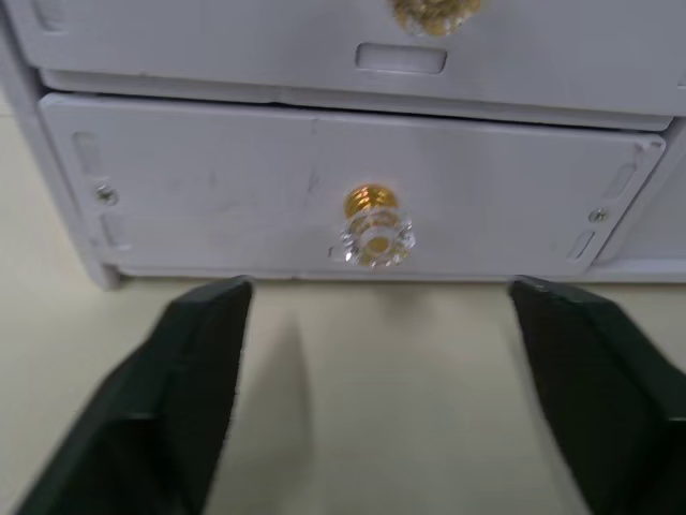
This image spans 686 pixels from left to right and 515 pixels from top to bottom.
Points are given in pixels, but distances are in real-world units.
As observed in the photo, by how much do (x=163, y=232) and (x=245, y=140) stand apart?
3.6 cm

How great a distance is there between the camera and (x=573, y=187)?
0.363 ft

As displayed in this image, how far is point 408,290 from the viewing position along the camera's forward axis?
5.32 inches

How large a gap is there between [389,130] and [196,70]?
4.3 centimetres

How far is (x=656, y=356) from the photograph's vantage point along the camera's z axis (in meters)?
0.062

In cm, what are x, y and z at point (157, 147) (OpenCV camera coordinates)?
(-4.2, -2.4, 9.6)

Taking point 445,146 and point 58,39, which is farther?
point 445,146

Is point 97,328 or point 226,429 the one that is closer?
point 226,429

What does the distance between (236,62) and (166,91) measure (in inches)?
0.65

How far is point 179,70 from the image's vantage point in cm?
8.5

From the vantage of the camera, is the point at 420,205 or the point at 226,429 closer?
the point at 226,429

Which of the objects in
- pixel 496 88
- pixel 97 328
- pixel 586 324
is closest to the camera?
pixel 586 324

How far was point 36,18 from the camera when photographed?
3.06 inches

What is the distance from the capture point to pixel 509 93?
93 millimetres

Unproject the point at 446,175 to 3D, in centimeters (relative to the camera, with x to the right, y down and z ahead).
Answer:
(2.6, -1.9, 10.6)

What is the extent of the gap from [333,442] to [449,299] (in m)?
0.059

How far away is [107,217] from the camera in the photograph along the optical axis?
0.354ft

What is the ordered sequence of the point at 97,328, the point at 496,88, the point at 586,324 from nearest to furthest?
1. the point at 586,324
2. the point at 496,88
3. the point at 97,328

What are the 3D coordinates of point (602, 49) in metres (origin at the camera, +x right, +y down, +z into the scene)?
(0.054, -0.042, 0.088)

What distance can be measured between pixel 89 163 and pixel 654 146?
13.6 cm

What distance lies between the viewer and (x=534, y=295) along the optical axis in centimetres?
8.9

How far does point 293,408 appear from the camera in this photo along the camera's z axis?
102 mm

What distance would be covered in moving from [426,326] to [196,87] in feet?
0.283
